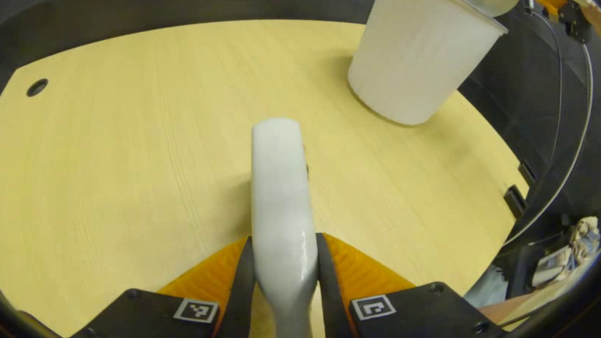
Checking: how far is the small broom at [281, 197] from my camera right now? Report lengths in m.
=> approximately 0.146 m
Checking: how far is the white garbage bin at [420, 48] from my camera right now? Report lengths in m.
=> approximately 0.287 m
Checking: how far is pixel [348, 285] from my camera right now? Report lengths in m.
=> approximately 0.100 m
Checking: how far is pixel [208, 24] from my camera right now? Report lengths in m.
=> approximately 0.457 m
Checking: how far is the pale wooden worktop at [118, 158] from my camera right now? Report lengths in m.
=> approximately 0.250 m
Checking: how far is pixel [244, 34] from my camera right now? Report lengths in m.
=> approximately 0.461 m
